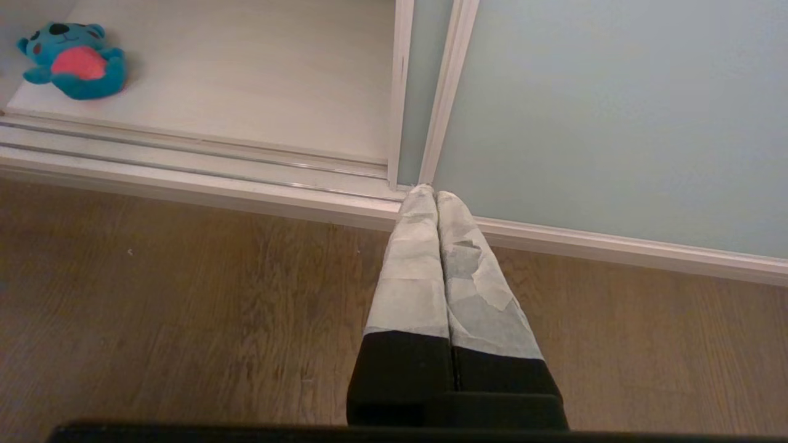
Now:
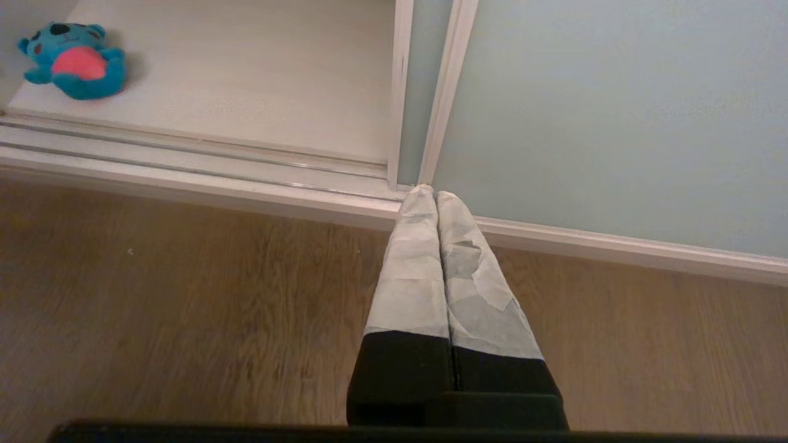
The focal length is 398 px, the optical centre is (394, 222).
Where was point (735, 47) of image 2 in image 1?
[737, 48]
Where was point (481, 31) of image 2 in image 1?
[481, 31]
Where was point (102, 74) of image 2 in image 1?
[101, 73]
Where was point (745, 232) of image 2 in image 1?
[746, 232]
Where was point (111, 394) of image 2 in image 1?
[111, 395]
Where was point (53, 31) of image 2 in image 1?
[52, 30]
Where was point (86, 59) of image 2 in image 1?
[85, 59]
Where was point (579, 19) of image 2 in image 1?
[580, 20]
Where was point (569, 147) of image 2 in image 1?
[570, 148]
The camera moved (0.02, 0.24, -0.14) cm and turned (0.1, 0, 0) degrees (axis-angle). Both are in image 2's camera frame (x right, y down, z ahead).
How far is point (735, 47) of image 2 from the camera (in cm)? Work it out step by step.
In image 1: (737, 48)
Lens distortion: small
Corrected for the turn = (737, 48) rotated by (-0.1, 0, 0) degrees = (737, 49)
Parallax in x = 737 - 735 = 2 px, too small to triangulate
Depth ≈ 33.9 cm
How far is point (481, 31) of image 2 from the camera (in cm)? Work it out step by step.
In image 1: (481, 31)
Lens distortion: small
Corrected for the turn = (481, 31) rotated by (-0.1, 0, 0) degrees = (481, 32)
Parallax in y = 32 - 31 = 1 px, too small to triangulate
Depth ≈ 34.5 cm
